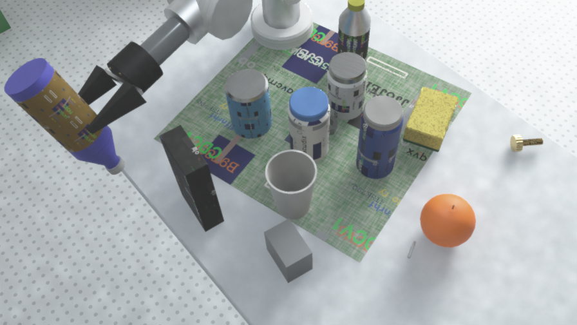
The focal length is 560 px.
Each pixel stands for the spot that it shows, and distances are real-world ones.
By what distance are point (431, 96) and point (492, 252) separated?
0.293m

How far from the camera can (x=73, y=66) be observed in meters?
2.017

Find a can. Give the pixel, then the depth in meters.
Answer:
(248,103), 0.928 meters

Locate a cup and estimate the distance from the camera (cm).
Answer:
[292,178], 92.3 cm

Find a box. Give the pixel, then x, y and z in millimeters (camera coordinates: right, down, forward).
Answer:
(192, 177), at (-134, 21, 786)

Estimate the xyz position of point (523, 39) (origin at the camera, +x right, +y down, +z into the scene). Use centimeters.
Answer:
(83.9, -44.0, 200.6)

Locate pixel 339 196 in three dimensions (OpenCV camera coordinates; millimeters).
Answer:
(86, 58, 943)

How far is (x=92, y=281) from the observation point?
5.134 feet

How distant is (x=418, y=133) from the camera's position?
0.965 metres

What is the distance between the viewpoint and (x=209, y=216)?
888 mm

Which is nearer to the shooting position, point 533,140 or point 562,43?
point 533,140

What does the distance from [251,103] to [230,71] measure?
20.2 cm

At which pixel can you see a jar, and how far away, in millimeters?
(346, 85), 950 millimeters

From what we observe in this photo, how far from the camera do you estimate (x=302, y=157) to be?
0.873m

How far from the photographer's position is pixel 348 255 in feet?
2.903

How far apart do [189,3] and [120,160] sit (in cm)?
27.6

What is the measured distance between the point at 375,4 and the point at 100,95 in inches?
57.79

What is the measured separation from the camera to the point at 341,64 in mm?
954

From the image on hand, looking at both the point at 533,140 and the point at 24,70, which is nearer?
the point at 24,70

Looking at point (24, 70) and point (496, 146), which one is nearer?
point (24, 70)

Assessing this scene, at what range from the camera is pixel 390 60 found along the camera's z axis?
110.6 cm
